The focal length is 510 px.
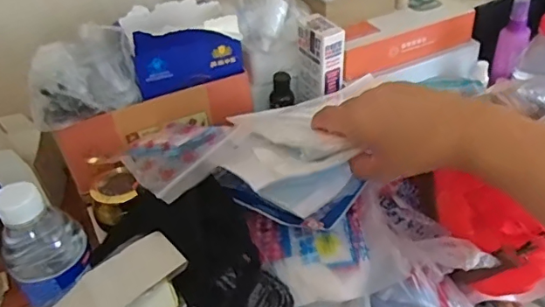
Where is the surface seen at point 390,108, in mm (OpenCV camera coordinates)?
(90, -34, 386)

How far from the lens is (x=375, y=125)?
0.392 meters

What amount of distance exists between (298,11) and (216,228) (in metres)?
0.291

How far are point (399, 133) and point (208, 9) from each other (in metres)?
0.277

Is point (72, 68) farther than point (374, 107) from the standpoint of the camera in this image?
Yes

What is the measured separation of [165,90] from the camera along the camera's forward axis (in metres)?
0.527

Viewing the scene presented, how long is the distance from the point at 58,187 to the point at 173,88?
6.88 inches

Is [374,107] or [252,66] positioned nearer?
[374,107]

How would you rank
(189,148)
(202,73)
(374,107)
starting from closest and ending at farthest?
(374,107) < (189,148) < (202,73)

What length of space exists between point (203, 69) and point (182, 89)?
1.15 inches

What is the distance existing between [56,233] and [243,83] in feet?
0.812

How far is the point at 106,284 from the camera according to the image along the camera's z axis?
0.404m

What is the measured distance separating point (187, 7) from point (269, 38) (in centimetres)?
9.7

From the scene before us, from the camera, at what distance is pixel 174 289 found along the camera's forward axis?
39.3 centimetres

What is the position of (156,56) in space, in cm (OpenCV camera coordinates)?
(-11.3, -9.5, 50.6)

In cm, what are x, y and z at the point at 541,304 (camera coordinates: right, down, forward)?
(27.5, 15.4, 50.6)

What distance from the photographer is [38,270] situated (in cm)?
41.9

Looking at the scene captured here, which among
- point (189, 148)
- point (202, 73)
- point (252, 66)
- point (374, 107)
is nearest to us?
point (374, 107)

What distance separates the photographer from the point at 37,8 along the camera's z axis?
560 mm

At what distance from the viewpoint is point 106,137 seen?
52.3cm

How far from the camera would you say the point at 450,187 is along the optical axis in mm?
477

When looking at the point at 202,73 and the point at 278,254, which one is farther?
the point at 202,73

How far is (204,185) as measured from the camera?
0.438 meters
